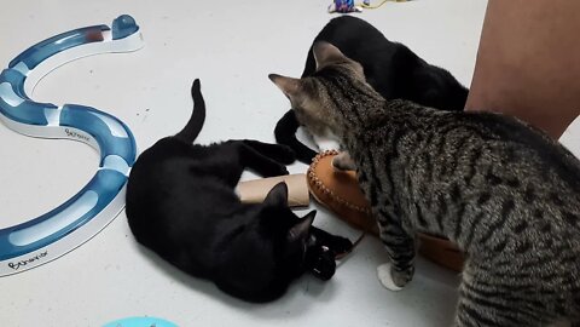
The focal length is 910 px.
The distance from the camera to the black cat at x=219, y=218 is 114.2 centimetres.
